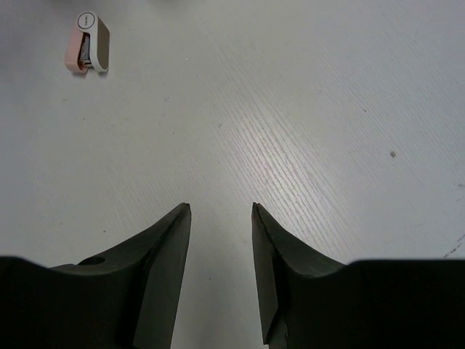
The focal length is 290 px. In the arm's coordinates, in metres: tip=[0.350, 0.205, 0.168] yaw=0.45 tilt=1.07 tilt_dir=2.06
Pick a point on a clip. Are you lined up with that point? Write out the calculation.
Clip: at (88, 51)
Spot straight below the gripper: (235, 221)
Gap right in the image ~ -0.166 m
Gap up in the image ~ 0.187 m
Image right, in the arm's axes = (cos(yaw), sin(yaw)) = (cos(0.45), sin(0.45)) = (0.900, 0.435)
Image up, in the arm's axes = (-sin(yaw), cos(yaw)) = (-0.435, 0.900)
Move = gap right * image right + gap up * image up = -0.166 * (0.900, 0.435) + 0.187 * (-0.435, 0.900) = (-0.231, 0.096) m
Target = tip + move = (0.350, 0.205) + (-0.231, 0.096) = (0.119, 0.301) m
Distance to move = sqrt((-0.231)**2 + 0.096**2) = 0.250 m
Lined up (within 0.02 m)? 0.250 >= 0.02, so no
